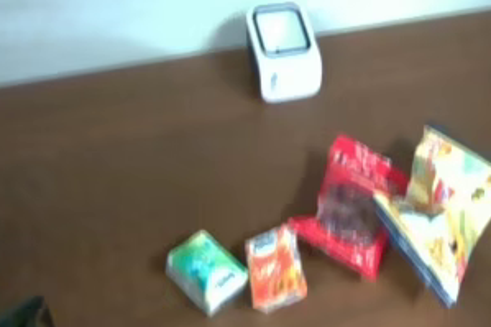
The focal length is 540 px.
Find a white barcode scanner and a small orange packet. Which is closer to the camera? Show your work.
White barcode scanner: at (284, 51), depth ≈ 74.4 cm
Small orange packet: at (275, 262), depth ≈ 55.2 cm
Depths: 55.2 < 74.4
Answer: small orange packet
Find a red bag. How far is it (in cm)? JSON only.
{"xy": [344, 230], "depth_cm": 58.1}
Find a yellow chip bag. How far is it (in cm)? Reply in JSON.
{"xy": [435, 221], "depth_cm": 55.4}
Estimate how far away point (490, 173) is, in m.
0.648
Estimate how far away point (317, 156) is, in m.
0.702
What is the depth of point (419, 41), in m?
0.897
